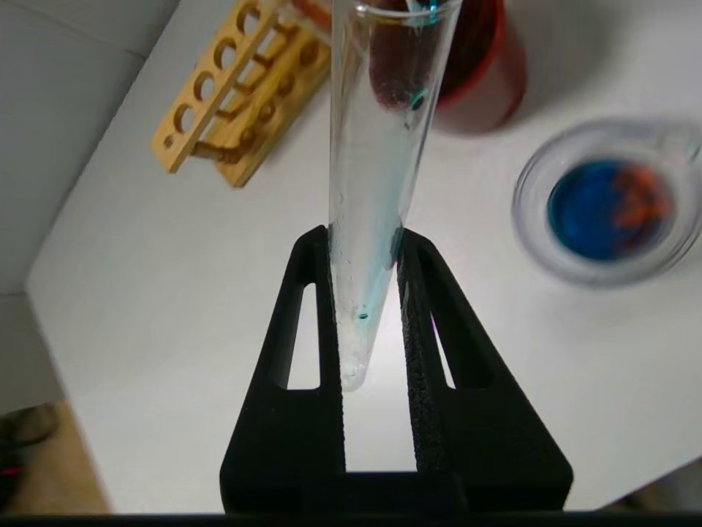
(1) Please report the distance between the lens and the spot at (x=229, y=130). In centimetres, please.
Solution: 43
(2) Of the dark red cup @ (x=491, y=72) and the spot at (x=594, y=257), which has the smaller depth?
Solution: dark red cup @ (x=491, y=72)
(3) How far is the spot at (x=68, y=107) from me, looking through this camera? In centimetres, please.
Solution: 52
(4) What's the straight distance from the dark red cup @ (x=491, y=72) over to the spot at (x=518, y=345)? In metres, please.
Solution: 0.17
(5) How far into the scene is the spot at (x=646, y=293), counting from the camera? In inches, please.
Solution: 11
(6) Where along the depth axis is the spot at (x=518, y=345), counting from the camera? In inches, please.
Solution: 12
